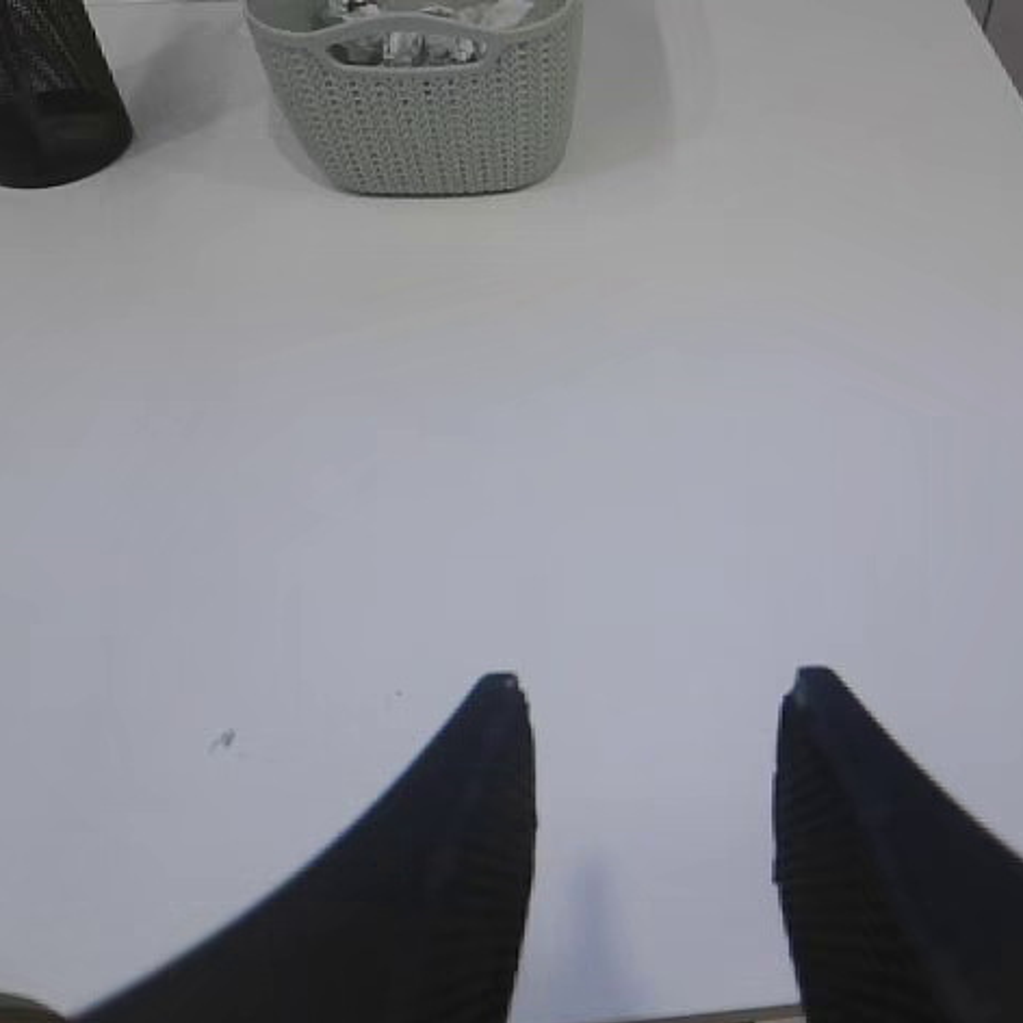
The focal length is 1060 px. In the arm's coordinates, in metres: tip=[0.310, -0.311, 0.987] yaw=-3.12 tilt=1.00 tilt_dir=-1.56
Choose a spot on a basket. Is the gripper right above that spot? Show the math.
Basket: pixel (419, 89)
Where the gripper would land: (619, 989)
Error right in the image ~ -0.091 m
Error up in the image ~ 0.365 m
Image right, in the arm's axes = (cos(yaw), sin(yaw)) = (cos(-3.12), sin(-3.12)) = (-1.000, -0.022)
Image up, in the arm's axes = (-sin(yaw), cos(yaw)) = (0.022, -1.000)
Move = error right * image right + error up * image up = -0.091 * (-1.000, -0.022) + 0.365 * (0.022, -1.000) = (0.099, -0.363) m
New position = tip + move = (0.310, -0.311) + (0.099, -0.363) = (0.409, -0.674) m
Distance to move = sqrt(0.099**2 + (-0.363)**2) = 0.376 m
Lined up (within 0.02 m)? 0.376 >= 0.02, so no
